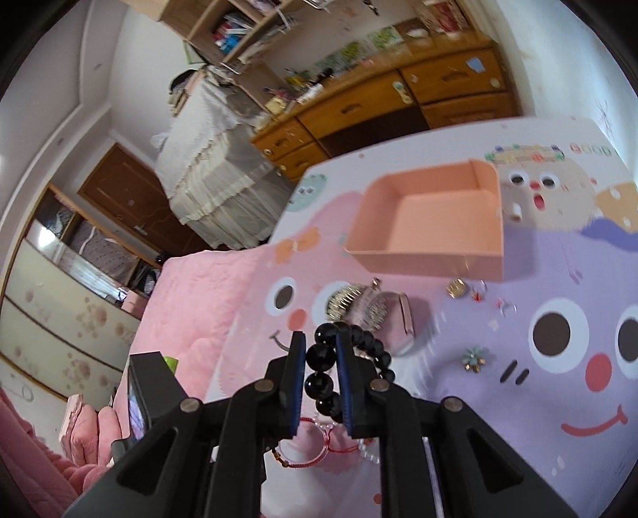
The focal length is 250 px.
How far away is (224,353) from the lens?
0.42 metres

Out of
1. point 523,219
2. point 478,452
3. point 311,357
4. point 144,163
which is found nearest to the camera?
point 478,452

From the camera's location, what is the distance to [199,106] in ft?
3.50

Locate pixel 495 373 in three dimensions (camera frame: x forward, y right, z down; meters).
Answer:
(0.157, 0.150, 0.085)

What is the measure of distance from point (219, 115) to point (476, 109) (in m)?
1.27

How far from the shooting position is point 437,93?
573mm

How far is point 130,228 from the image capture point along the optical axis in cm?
255.7

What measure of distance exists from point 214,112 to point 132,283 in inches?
91.17

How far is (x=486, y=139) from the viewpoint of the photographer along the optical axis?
27.4cm

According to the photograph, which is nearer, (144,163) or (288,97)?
(288,97)

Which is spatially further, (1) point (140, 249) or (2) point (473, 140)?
(1) point (140, 249)

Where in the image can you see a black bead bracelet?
(319, 355)

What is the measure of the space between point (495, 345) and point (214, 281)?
94.8 cm

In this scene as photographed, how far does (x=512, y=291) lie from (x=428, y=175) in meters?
0.17

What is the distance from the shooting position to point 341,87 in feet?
2.28

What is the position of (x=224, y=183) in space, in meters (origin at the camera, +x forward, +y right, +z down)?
(1.386, -0.606, -0.574)

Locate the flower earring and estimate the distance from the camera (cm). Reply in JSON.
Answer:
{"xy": [474, 358], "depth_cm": 17.6}

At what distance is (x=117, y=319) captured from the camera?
201.3cm

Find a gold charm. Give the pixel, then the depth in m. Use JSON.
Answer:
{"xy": [457, 287], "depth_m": 0.217}

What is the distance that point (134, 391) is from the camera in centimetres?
12.1
